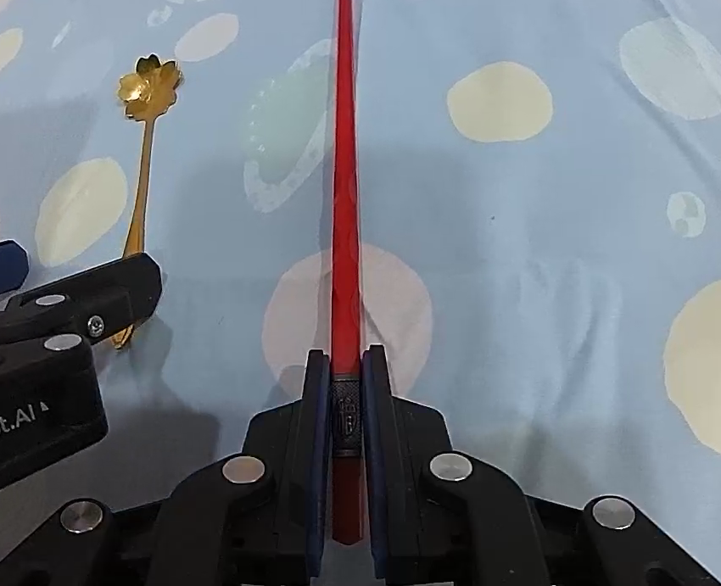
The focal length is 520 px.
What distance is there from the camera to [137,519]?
0.07 metres

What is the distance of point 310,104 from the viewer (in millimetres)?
171

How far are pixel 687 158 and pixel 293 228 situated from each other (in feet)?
0.41

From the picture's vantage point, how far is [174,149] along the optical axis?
17.7 centimetres

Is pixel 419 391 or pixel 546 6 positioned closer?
pixel 419 391

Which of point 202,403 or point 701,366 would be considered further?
point 202,403

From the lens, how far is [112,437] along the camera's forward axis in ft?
0.46

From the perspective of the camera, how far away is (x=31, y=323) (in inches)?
3.67

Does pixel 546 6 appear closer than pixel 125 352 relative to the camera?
No

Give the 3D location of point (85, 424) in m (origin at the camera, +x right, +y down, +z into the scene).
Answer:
(-0.049, 0.025, 0.084)

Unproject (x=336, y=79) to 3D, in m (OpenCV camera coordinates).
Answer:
(-0.008, -0.073, 0.171)

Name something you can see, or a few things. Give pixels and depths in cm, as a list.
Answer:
- chopstick [345, 141]: 15.7 cm

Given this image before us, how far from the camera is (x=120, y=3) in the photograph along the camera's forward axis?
0.747ft

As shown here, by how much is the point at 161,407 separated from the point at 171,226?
2.34 inches

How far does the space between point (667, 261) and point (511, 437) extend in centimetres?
6.4

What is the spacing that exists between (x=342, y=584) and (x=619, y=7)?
0.21 m

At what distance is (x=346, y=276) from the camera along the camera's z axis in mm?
137

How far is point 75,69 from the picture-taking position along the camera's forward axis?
0.21 m
